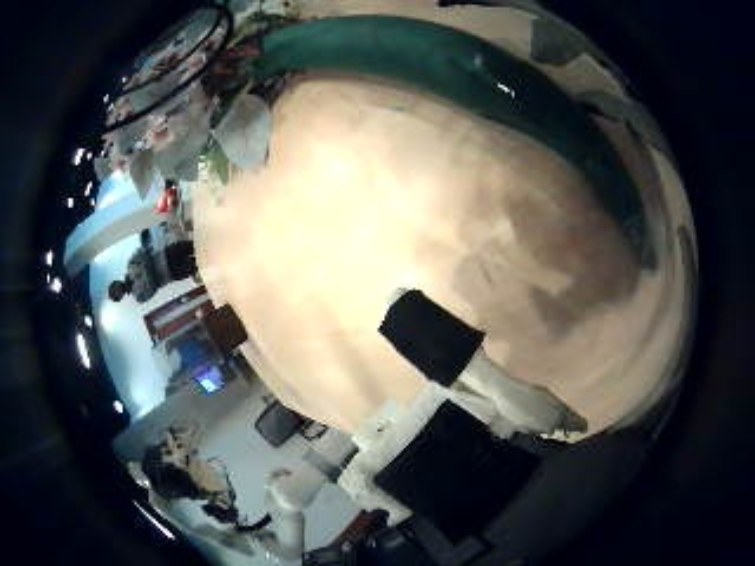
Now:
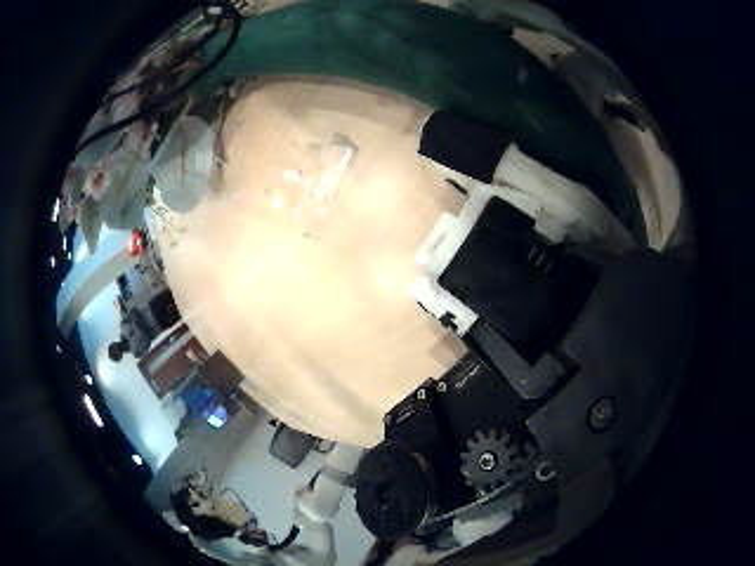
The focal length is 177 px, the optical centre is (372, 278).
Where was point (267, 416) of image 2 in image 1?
[262, 389]
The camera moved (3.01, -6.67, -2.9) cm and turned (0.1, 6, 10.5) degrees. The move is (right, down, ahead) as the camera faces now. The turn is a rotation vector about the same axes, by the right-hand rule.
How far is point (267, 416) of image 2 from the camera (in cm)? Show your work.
In image 1: (262, 389)
Lens distortion: too large to triangulate
Depth ≈ 191.1 cm
